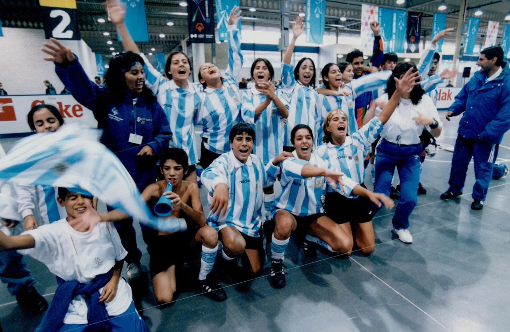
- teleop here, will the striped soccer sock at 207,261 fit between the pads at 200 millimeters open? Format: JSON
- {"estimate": true}
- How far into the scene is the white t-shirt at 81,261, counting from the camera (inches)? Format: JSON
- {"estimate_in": 69.5}
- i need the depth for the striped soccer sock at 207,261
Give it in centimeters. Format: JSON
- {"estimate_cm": 243.3}
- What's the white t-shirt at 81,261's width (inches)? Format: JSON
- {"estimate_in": 21.9}
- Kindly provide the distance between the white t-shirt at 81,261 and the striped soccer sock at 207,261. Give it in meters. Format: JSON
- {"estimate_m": 0.894}
